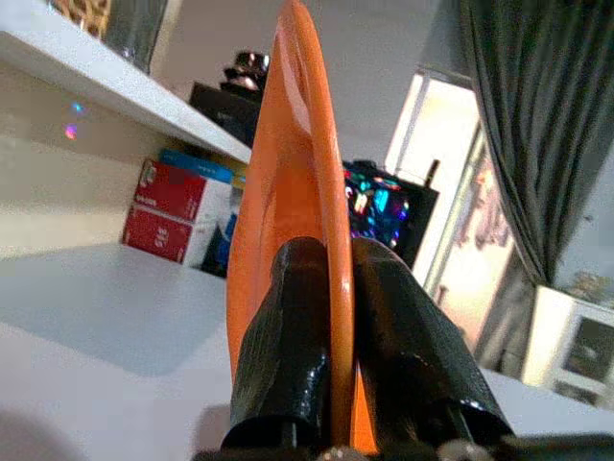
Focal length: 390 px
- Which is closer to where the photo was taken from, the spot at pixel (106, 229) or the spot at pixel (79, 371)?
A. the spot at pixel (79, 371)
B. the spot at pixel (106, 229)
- A. the spot at pixel (79, 371)
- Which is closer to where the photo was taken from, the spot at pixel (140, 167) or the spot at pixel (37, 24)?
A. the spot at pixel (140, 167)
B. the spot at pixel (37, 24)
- B. the spot at pixel (37, 24)
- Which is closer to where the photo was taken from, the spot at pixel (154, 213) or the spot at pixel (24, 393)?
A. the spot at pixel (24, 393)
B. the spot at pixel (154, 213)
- A. the spot at pixel (24, 393)
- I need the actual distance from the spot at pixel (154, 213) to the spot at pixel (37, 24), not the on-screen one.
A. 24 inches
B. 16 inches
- A. 24 inches
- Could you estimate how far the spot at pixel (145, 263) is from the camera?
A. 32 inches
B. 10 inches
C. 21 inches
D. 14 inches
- A. 32 inches
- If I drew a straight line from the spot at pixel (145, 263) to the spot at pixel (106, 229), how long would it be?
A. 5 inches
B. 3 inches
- A. 5 inches
